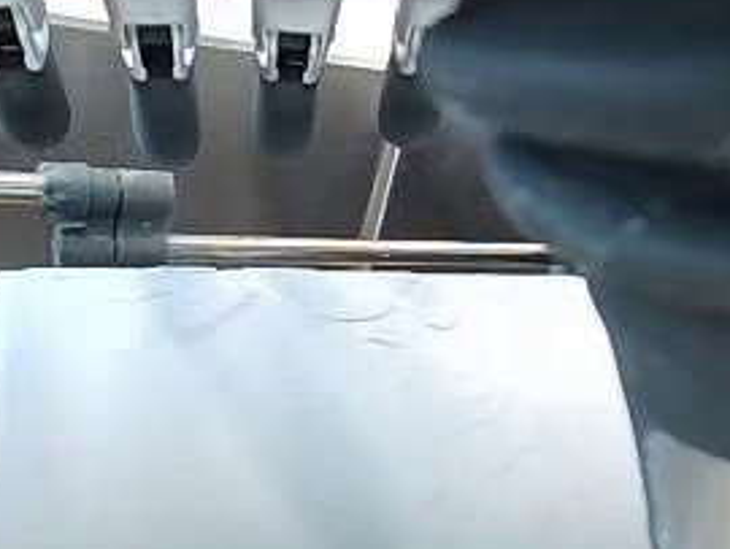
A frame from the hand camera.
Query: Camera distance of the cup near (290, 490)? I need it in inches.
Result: 4.6 in
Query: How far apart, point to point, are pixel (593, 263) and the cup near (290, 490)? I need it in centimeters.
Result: 7.0 cm
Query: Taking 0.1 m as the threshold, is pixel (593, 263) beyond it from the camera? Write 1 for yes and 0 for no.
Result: 0
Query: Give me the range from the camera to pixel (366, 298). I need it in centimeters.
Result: 13.9 cm
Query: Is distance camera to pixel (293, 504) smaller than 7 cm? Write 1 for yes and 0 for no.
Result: 0
